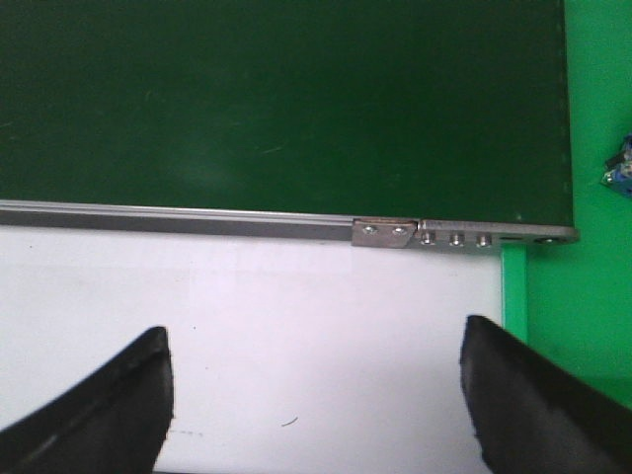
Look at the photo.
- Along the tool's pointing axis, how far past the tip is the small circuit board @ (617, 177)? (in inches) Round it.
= 8
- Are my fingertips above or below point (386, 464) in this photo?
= above
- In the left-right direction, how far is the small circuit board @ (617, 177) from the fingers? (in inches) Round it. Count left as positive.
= -7
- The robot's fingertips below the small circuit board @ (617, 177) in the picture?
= yes
